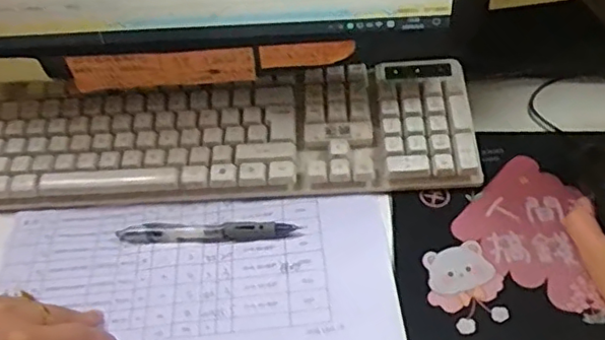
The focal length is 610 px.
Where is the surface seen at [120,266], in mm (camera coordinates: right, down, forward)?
(-138, 73, 462)

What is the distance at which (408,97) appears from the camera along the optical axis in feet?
1.696

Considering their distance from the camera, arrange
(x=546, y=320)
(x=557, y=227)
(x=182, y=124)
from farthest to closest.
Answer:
(x=182, y=124) → (x=557, y=227) → (x=546, y=320)

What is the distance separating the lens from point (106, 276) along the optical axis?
0.458 metres

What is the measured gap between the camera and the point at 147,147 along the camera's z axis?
50.8 centimetres

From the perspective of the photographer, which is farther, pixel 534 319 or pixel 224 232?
pixel 224 232

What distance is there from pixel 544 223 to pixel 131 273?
31.2 centimetres

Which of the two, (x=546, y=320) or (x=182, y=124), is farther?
(x=182, y=124)

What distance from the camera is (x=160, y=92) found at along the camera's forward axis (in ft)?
1.734

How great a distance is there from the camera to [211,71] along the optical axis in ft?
1.631

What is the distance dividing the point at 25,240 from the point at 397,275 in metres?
0.289

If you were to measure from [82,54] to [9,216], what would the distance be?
14.5 centimetres

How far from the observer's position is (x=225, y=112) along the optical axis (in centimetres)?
52.3

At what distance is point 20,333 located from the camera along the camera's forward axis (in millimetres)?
346

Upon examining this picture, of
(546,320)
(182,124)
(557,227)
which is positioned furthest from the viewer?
(182,124)

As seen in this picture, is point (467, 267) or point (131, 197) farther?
point (131, 197)

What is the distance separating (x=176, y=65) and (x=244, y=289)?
18.7cm

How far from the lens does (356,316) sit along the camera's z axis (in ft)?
1.381

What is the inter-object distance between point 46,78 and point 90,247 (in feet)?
0.492

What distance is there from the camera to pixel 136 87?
0.514 metres

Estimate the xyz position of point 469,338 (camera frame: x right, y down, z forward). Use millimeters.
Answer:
(110, 111, 404)

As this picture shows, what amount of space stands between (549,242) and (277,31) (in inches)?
10.19

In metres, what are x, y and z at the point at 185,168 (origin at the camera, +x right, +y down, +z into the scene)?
(-0.095, -0.001, 0.495)
